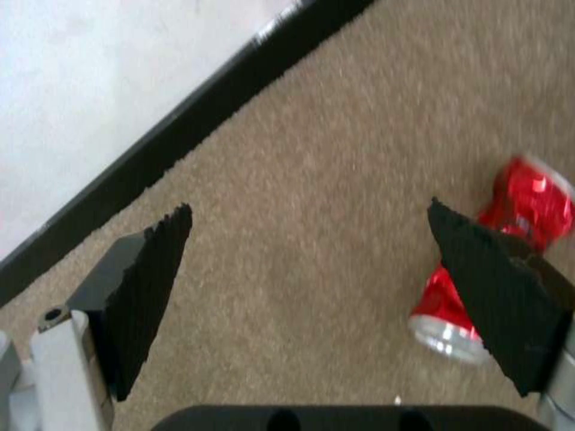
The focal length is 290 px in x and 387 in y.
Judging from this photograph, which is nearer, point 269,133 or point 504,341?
point 504,341

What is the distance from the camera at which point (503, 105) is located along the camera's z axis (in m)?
0.258

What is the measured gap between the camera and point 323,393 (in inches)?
10.27

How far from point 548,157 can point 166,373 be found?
39.3cm

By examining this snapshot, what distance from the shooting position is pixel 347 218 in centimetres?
28.9

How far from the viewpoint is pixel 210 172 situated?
36.9 centimetres

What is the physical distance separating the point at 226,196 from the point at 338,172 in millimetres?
135

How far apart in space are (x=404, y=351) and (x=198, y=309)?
215 millimetres

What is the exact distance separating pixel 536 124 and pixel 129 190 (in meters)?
0.440

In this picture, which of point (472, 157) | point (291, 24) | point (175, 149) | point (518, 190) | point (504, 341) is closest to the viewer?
point (504, 341)

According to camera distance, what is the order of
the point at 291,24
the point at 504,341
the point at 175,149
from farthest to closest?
the point at 175,149, the point at 291,24, the point at 504,341

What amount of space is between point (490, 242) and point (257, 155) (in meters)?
0.284

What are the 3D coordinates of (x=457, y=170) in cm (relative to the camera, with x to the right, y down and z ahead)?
(15.1, -3.1, 26.0)

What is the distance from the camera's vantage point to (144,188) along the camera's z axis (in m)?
0.394

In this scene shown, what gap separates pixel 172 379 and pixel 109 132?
217 millimetres

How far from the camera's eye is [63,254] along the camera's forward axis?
16.75 inches

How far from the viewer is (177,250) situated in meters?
0.112

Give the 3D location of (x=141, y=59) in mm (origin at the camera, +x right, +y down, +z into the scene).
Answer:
(-140, -113, 280)

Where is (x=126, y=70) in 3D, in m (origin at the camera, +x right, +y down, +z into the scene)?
(-0.156, -0.106, 0.283)

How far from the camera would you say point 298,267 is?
29.7cm

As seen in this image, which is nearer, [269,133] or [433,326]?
[433,326]

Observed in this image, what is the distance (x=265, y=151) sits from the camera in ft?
1.136

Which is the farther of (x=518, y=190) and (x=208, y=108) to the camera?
(x=208, y=108)
